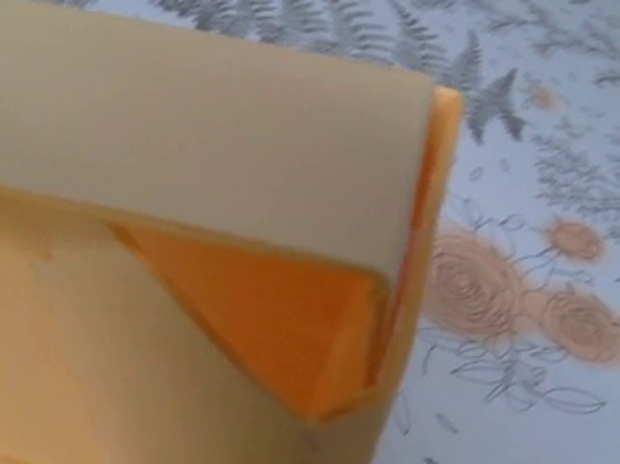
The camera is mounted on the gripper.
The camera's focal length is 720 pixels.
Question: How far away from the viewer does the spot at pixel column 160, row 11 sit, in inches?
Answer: 11.3 inches

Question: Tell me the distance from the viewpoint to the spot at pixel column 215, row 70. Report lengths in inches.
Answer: 2.9 inches

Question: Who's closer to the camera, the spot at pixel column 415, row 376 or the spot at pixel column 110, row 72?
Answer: the spot at pixel column 110, row 72

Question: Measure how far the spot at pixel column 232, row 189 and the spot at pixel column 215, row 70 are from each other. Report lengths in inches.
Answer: 0.7 inches

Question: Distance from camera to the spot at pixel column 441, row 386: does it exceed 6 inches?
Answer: yes

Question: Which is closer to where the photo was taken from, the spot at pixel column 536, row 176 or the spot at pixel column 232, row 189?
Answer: the spot at pixel column 232, row 189

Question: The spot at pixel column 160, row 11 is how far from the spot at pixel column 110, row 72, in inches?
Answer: 8.9 inches

